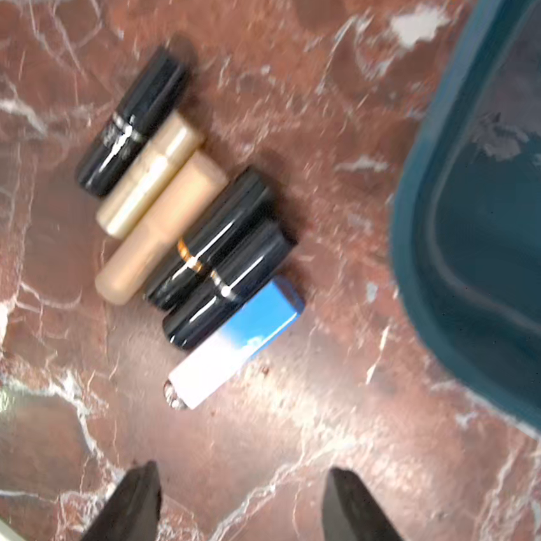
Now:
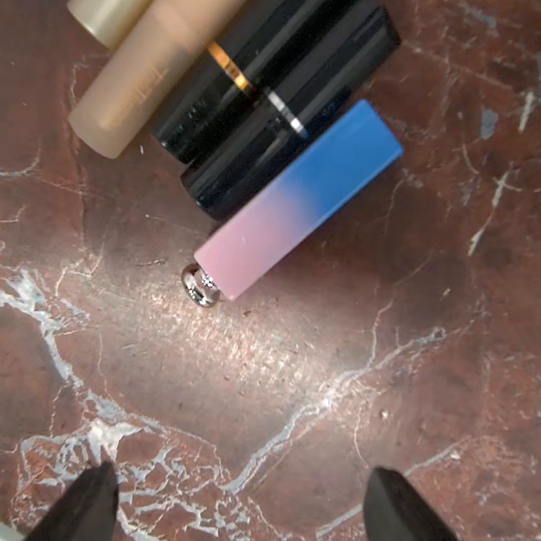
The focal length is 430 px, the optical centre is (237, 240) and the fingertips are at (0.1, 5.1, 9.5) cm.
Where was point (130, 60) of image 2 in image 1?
[131, 249]
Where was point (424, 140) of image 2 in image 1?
[328, 300]
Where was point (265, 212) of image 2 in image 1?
[212, 350]
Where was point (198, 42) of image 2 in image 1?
[170, 241]
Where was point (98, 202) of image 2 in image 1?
[117, 328]
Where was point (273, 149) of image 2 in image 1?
[216, 309]
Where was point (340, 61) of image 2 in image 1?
[253, 257]
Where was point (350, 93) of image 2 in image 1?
[266, 274]
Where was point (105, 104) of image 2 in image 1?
[116, 274]
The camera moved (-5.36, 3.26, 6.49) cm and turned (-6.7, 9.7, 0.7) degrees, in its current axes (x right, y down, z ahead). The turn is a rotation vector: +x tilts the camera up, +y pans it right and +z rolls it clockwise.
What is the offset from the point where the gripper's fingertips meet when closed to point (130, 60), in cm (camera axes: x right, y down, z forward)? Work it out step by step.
In image 1: (131, 249)
Lens distortion: small, but non-square pixels can throw off triangulation
Depth by eye ≈ 13.2 cm
Right of the camera ≈ -3.3 cm
Down from the camera ≈ -5.1 cm
Offset = (right, down, depth) − fingertips = (-3.3, -5.1, 13.2) − (0.1, 5.1, 9.5) = (-3.4, -10.2, 3.7) cm
Would closing now pinch that exact spot? no
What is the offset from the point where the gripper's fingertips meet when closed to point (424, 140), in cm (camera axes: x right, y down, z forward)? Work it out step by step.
In image 1: (328, 300)
Lens distortion: small
With the camera's turn undone = (328, 300) rotated by (6.7, -9.7, -0.7) degrees = (254, 248)
Disparity in x = 254 − 424 = -170 px
Pixels from centre = 254 − 237 = 17 px
Depth = (focal length × move right − pixels from centre × move ahead) ÷ disparity = (430 × (-5.36) − 17 × 6.49) ÷ (-170) = (-2304.8 − 110.33) ÷ (-170) = -2415.13 ÷ (-170) = 14.2 cm
Right of the camera ≈ 6.2 cm
Down from the camera ≈ -3.1 cm
Offset = (right, down, depth) − fingertips = (6.2, -3.1, 14.2) − (0.1, 5.1, 9.5) = (6.1, -8.2, 4.7) cm
Would closing now pinch that exact spot? no
